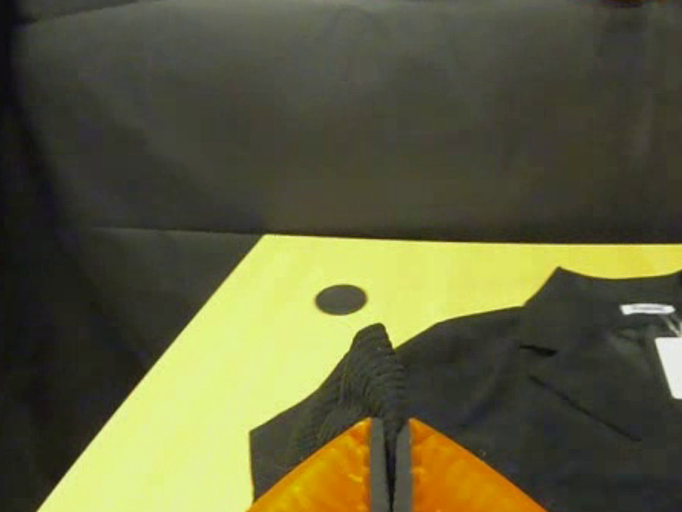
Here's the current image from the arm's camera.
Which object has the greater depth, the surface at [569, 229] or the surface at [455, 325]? surface at [569, 229]
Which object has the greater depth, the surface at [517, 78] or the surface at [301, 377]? surface at [517, 78]
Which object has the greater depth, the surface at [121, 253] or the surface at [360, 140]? surface at [121, 253]
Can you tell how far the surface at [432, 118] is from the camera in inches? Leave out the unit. 20.5
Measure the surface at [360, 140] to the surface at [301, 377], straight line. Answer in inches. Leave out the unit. 12.8
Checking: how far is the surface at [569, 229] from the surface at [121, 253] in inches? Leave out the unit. 25.4
